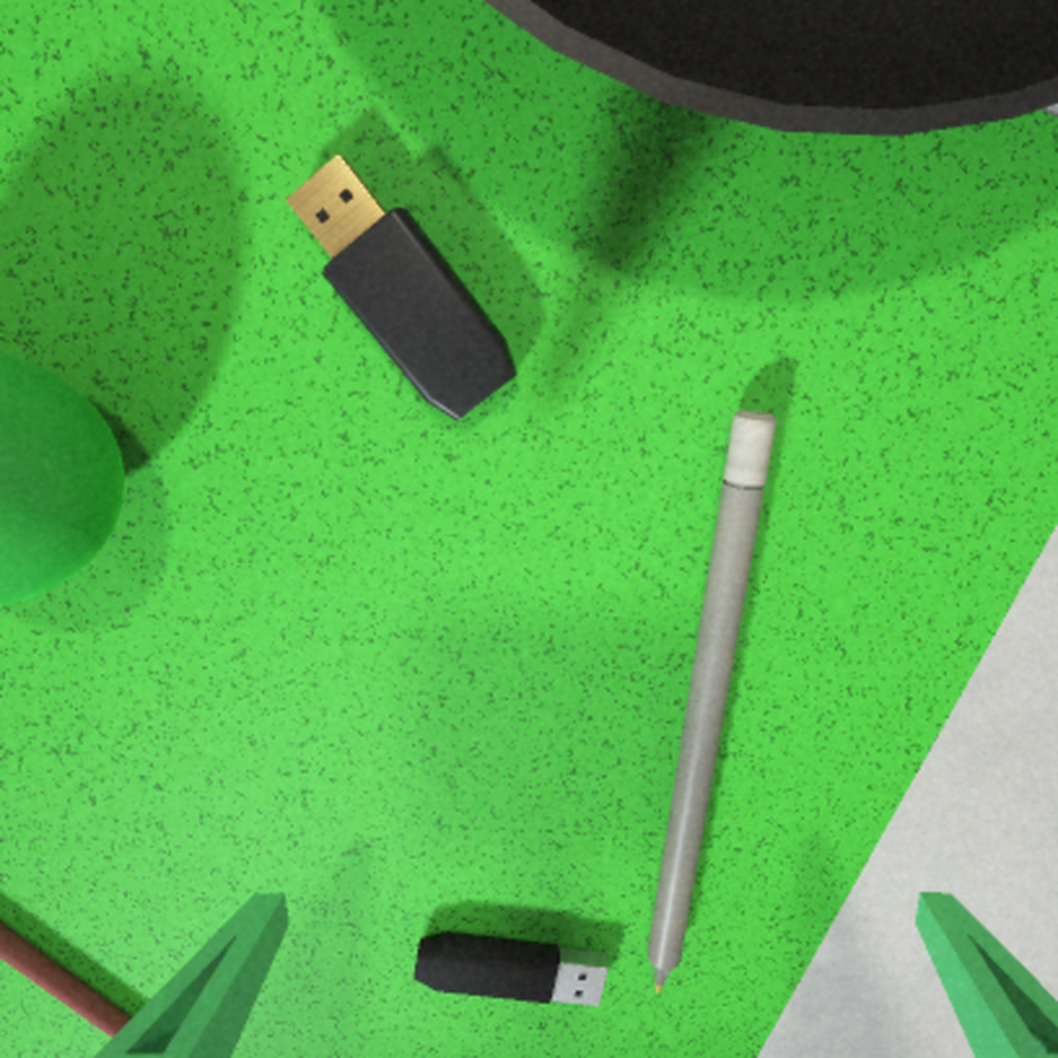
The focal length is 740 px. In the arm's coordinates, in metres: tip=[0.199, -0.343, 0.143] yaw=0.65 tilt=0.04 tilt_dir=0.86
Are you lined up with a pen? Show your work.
Pen: at (709, 680)
Going straight down, the gripper lands at: (590, 709)
Error right in the image ~ 0.025 m
Error up in the image ~ 0.011 m
Image right, in the arm's axes = (cos(yaw), sin(yaw)) = (cos(0.65), sin(0.65)) = (0.796, 0.605)
Image up, in the arm's axes = (-sin(yaw), cos(yaw)) = (-0.605, 0.796)
Move = error right * image right + error up * image up = 0.025 * (0.796, 0.605) + 0.011 * (-0.605, 0.796) = (0.013, 0.024) m
Target = tip + move = (0.199, -0.343) + (0.013, 0.024) = (0.212, -0.319) m
Length of the move = sqrt(0.013**2 + 0.024**2) = 0.027 m
Lined up (within 0.02 m)? 0.027 >= 0.02, so no
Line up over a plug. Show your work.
Plug: at (403, 291)
Going straight down, the gripper lands at: (590, 709)
Error right in the image ~ -0.032 m
Error up in the image ~ 0.087 m
Image right, in the arm's axes = (cos(yaw), sin(yaw)) = (cos(0.65), sin(0.65)) = (0.796, 0.605)
Image up, in the arm's axes = (-sin(yaw), cos(yaw)) = (-0.605, 0.796)
Move = error right * image right + error up * image up = -0.032 * (0.796, 0.605) + 0.087 * (-0.605, 0.796) = (-0.078, 0.050) m
Target = tip + move = (0.199, -0.343) + (-0.078, 0.050) = (0.121, -0.293) m
Length of the move = sqrt((-0.078)**2 + 0.050**2) = 0.093 m
Lined up already (within 0.02 m)? 0.093 >= 0.02, so no
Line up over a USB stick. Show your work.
USB stick: at (509, 968)
Going straight down, the gripper lands at: (590, 709)
Error right in the image ~ -0.019 m
Error up in the image ~ -0.063 m
Image right, in the arm's axes = (cos(yaw), sin(yaw)) = (cos(0.65), sin(0.65)) = (0.796, 0.605)
Image up, in the arm's axes = (-sin(yaw), cos(yaw)) = (-0.605, 0.796)
Move = error right * image right + error up * image up = -0.019 * (0.796, 0.605) + (-0.063) * (-0.605, 0.796) = (0.023, -0.062) m
Target = tip + move = (0.199, -0.343) + (0.023, -0.062) = (0.222, -0.405) m
Length of the move = sqrt(0.023**2 + (-0.062)**2) = 0.066 m
Lined up already (within 0.02 m)? 0.066 >= 0.02, so no
